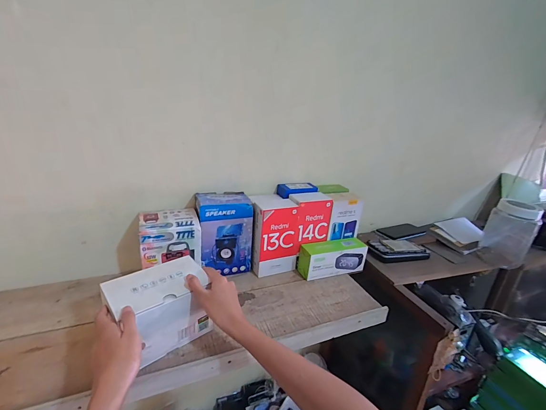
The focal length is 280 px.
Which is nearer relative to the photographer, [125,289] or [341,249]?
[125,289]

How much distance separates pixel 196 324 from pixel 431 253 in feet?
2.194

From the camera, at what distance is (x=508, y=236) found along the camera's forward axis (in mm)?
827

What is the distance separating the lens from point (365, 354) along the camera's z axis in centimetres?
93.5

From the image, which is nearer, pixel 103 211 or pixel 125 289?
pixel 125 289

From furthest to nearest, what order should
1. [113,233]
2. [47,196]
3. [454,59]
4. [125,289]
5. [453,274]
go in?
[454,59], [453,274], [113,233], [47,196], [125,289]

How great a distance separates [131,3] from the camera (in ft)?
1.603

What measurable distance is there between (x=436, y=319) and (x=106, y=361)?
59.1 cm

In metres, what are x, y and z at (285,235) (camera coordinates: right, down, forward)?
(0.029, 0.070, 0.657)

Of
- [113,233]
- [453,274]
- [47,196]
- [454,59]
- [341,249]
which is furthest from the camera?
[454,59]

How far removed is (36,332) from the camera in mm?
475

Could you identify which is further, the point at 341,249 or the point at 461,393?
the point at 461,393

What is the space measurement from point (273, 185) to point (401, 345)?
21.38 inches

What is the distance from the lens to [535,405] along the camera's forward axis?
0.742m

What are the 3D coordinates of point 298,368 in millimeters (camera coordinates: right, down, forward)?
(32, 210, 363)

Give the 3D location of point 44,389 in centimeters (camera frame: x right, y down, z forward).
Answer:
(-31.3, 25.2, 38.6)

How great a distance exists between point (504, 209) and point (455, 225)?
16.9cm

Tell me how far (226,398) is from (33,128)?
2.942ft

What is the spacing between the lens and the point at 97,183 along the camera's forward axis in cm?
57.9

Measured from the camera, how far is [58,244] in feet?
1.890

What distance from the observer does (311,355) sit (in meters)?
0.953

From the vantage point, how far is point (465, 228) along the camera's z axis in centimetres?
93.0

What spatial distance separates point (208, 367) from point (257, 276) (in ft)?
0.795
